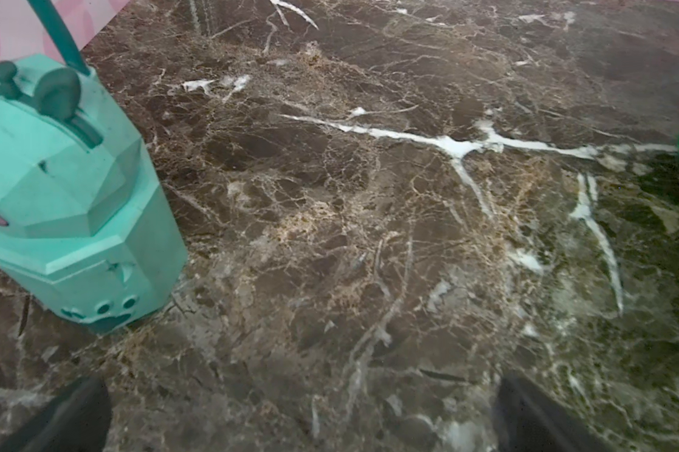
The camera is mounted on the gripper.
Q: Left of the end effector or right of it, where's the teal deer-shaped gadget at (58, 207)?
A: Left, I think.
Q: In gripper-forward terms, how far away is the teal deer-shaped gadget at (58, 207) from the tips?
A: Around 4 cm to go.
